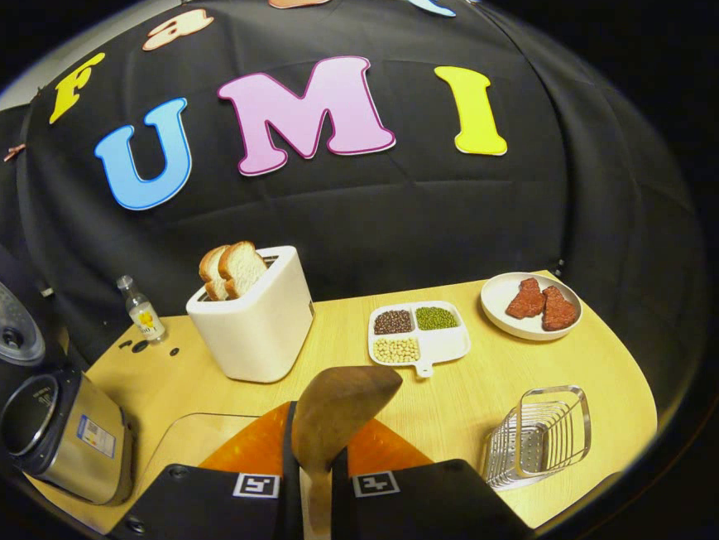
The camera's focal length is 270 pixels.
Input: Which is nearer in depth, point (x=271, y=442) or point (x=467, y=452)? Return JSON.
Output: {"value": "point (x=271, y=442)"}
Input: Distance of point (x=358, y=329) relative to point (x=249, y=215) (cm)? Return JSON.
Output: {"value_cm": 39.0}
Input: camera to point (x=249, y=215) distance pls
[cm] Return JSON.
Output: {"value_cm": 58.3}
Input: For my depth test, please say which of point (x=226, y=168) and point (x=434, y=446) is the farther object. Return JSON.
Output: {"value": "point (x=226, y=168)"}
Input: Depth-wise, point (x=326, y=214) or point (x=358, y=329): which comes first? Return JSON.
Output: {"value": "point (x=358, y=329)"}
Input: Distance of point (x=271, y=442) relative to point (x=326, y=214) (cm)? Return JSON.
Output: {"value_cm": 57.2}
